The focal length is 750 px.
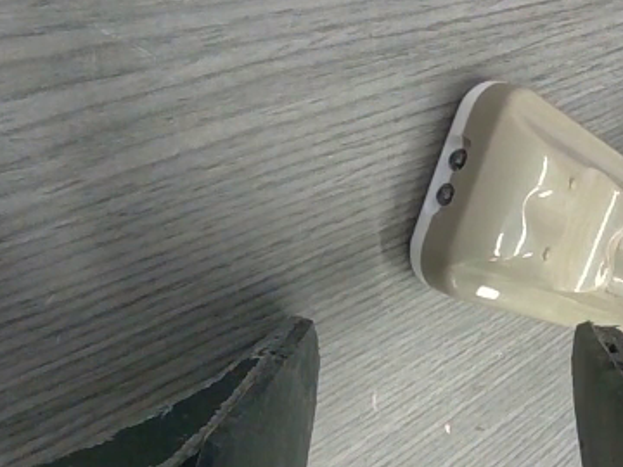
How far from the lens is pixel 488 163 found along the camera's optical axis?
0.510ft

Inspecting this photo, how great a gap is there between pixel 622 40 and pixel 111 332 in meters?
0.15

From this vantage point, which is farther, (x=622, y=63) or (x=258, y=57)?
(x=622, y=63)

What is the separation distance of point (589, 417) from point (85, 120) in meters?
0.09

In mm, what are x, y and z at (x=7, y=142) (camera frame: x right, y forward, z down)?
(-41, 114, -13)

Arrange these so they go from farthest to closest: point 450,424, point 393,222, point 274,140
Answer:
point 450,424 → point 393,222 → point 274,140

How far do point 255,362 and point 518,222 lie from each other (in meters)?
0.07

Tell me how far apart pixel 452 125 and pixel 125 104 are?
0.240ft

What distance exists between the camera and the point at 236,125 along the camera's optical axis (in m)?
0.14

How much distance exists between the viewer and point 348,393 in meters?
0.17

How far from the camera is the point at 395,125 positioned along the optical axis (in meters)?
0.16

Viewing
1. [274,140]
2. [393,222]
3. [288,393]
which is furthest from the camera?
[393,222]

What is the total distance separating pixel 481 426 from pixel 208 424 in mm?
128

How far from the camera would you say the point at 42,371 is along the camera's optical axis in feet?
0.41

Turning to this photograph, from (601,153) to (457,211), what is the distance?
4.6 centimetres

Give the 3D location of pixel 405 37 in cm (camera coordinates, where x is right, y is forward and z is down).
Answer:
(2.0, 15.2, -4.0)

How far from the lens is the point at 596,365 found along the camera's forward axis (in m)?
0.12

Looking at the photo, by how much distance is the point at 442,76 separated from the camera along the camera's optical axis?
16.1 centimetres

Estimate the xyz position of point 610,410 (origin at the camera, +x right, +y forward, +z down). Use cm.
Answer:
(4.5, 10.5, 2.7)

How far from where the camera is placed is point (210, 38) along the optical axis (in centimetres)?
12.8

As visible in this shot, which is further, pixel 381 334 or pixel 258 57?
pixel 381 334

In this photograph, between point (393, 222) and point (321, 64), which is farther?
point (393, 222)

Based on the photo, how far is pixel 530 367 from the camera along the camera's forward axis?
8.39 inches
